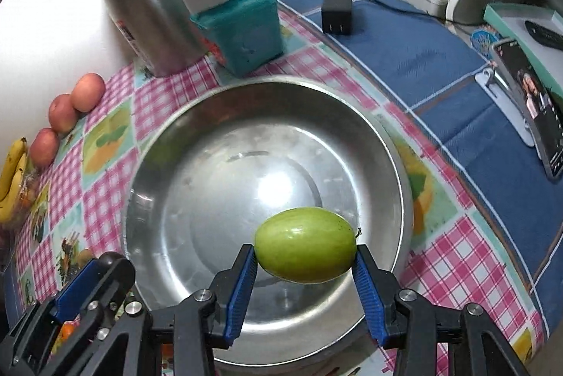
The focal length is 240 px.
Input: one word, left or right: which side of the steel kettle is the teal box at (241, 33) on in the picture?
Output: Right.
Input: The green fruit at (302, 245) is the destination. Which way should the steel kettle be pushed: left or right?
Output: Right.
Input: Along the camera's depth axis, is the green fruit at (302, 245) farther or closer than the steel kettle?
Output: Closer.
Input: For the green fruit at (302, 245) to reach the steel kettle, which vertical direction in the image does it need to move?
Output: Up.
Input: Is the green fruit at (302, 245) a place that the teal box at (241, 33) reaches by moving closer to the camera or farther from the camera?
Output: Closer.
